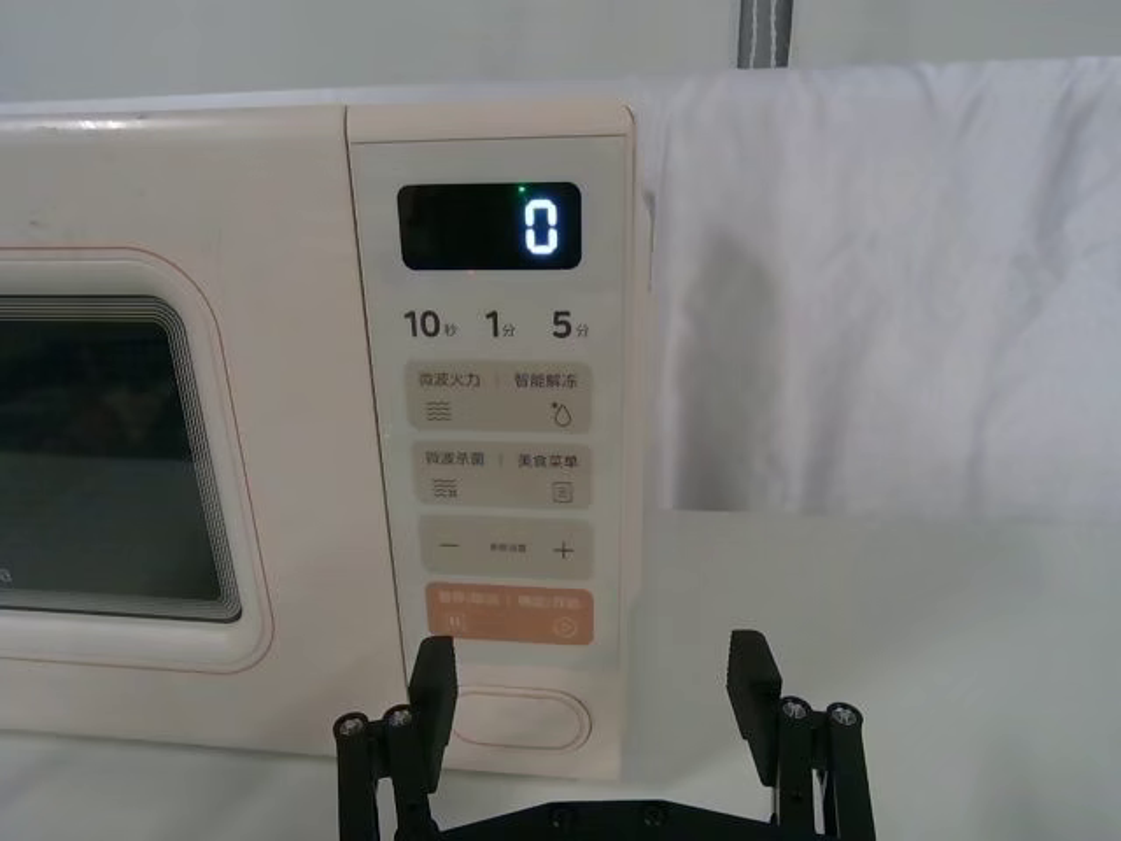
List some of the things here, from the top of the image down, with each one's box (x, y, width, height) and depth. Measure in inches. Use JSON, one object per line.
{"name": "white cloth", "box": [645, 60, 476, 460], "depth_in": 20.6}
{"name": "cream microwave oven", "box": [0, 100, 648, 676], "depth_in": 8.8}

